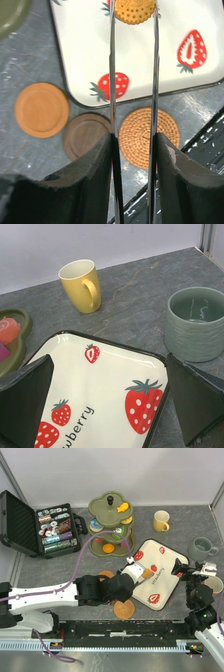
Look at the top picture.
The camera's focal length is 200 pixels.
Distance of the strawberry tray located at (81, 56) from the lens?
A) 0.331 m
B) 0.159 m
A)
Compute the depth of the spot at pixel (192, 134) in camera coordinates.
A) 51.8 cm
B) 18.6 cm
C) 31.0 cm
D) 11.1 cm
C)
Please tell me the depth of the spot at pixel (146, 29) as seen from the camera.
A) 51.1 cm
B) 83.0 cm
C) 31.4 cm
C)
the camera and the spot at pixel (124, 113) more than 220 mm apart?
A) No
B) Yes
B)
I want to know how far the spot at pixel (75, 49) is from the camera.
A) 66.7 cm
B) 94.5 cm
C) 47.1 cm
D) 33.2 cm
D)
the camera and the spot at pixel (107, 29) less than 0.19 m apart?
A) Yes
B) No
B)
